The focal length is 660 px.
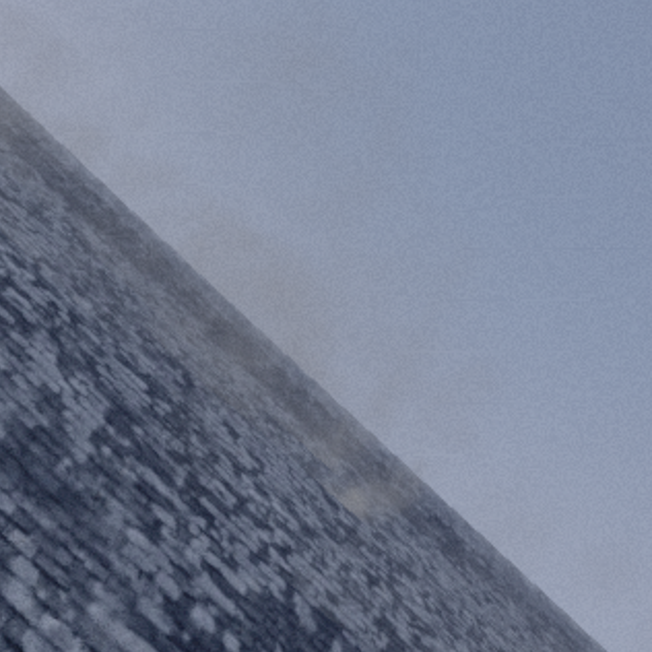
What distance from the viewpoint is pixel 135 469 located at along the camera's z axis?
745cm

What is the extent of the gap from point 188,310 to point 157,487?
4729 millimetres

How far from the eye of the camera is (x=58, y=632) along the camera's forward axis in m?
5.34

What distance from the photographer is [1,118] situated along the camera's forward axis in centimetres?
1118

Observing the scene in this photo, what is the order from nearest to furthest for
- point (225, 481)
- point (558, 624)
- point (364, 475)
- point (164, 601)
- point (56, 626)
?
point (56, 626), point (164, 601), point (225, 481), point (364, 475), point (558, 624)

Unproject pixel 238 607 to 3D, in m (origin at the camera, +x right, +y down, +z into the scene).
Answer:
(-0.95, 2.80, 7.17)

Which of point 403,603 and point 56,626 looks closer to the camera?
point 56,626

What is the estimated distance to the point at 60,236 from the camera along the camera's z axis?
32.5 ft

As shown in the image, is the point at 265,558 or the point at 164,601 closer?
the point at 164,601

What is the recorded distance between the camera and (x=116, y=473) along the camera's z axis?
7.16 m

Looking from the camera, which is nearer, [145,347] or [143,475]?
[143,475]

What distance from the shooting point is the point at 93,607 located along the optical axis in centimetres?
576

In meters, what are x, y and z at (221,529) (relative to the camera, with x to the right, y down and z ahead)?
(-1.24, 2.26, 7.89)

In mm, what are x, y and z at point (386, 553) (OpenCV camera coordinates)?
(822, 3295, 10612)

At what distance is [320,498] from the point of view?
10.3 meters

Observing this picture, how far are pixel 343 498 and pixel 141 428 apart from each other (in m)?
3.99

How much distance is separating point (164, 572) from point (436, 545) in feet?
21.9

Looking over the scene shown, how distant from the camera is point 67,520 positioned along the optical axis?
20.2 feet

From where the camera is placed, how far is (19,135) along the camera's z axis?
11.3m

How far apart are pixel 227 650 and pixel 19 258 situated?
539 cm

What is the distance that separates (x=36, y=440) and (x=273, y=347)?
21.2 feet

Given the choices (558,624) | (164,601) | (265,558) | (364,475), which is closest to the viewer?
(164,601)

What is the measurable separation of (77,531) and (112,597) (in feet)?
2.16
